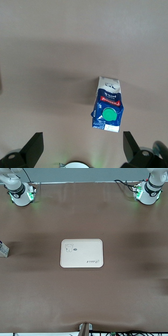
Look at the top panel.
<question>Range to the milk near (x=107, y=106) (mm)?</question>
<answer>340 millimeters.</answer>
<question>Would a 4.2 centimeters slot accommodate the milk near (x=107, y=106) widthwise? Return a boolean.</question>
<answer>False</answer>
